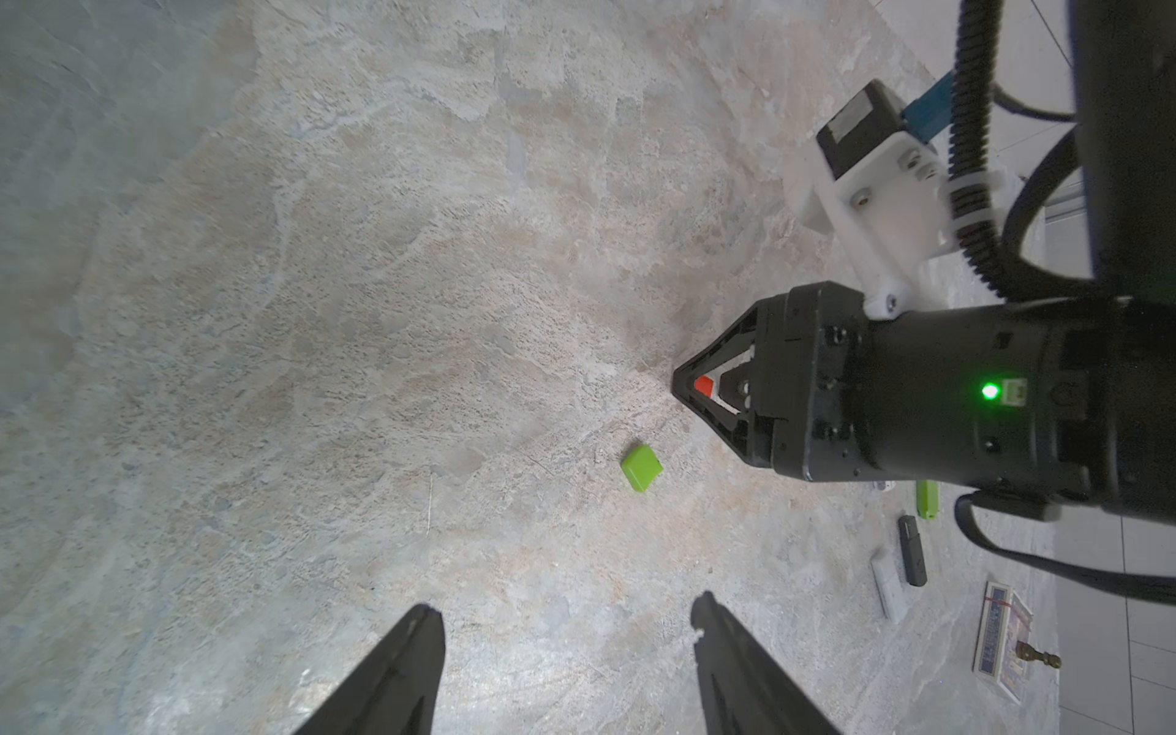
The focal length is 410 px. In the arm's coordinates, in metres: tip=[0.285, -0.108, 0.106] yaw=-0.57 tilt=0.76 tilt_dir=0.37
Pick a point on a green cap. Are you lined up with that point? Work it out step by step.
Green cap: pixel (640, 467)
Going straight down, the gripper lands at: (467, 536)
Gap right in the picture ≈ 0.086 m
Gap up in the picture ≈ 0.025 m
Picture right, in the arm's axes = (cos(yaw), sin(yaw)) = (cos(-0.57), sin(-0.57)) = (0.842, -0.540)
Picture up, in the arm's axes = (-sin(yaw), cos(yaw)) = (0.540, 0.842)
Move = gap right · picture right + gap up · picture up = 0.086 · (0.842, -0.540) + 0.025 · (0.540, 0.842) = (0.086, -0.025) m
Target = tip + move = (0.285, -0.108) + (0.086, -0.025) = (0.371, -0.133) m
Length of the move = √(0.086² + (-0.025)²) = 0.090 m
Lined up (within 0.02 m)? 0.090 ≥ 0.02, so no
